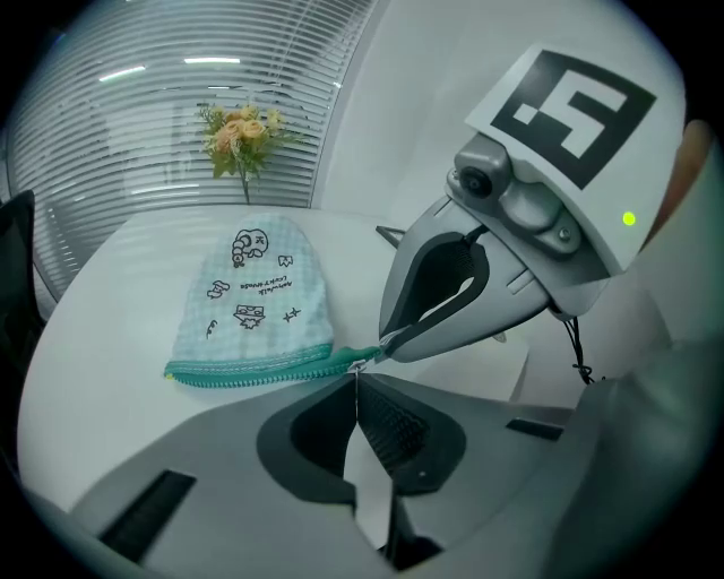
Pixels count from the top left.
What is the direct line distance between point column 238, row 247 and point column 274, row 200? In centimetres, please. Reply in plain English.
~38.6 cm

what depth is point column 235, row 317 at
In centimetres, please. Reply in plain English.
Close to 12.7 cm.

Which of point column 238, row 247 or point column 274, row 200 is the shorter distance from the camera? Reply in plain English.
It's point column 238, row 247.

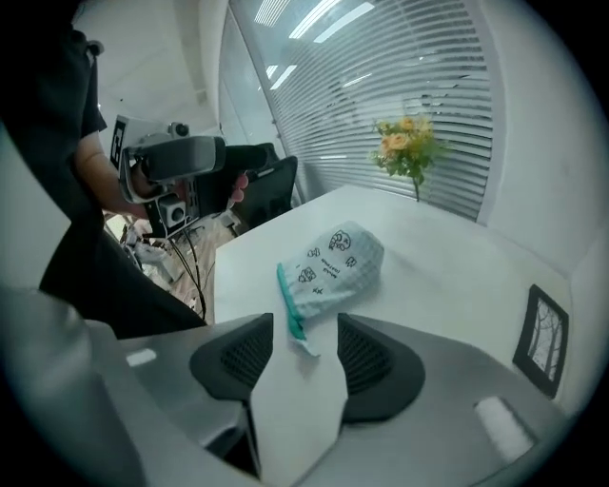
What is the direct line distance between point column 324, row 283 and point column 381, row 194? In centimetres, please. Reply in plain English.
~43.5 cm

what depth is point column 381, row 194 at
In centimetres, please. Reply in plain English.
Close to 48.0 cm.

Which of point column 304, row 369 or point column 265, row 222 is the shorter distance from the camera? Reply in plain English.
It's point column 304, row 369.

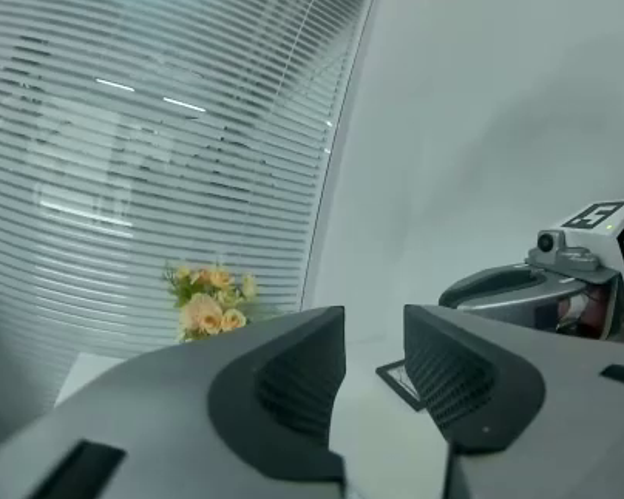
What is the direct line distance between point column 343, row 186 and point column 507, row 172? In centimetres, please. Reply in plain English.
~41.0 cm

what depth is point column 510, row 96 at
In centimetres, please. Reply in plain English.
Close to 34.6 cm.

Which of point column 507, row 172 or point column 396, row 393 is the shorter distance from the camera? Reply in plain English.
It's point column 507, row 172.

